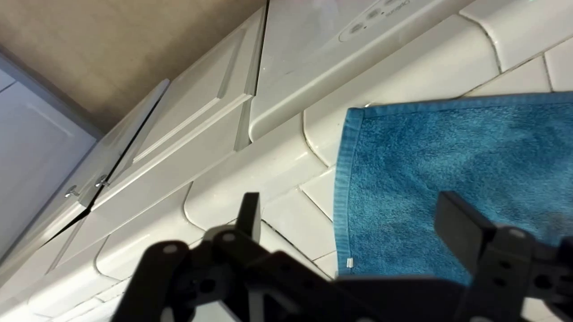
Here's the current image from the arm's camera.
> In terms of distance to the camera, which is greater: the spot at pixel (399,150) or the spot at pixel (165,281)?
spot at pixel (399,150)
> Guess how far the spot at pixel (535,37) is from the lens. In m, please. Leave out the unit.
0.24
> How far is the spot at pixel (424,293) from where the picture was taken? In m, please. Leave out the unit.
0.09
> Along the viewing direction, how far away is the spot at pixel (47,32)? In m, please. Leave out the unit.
1.16
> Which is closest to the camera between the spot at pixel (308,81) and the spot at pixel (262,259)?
spot at pixel (262,259)
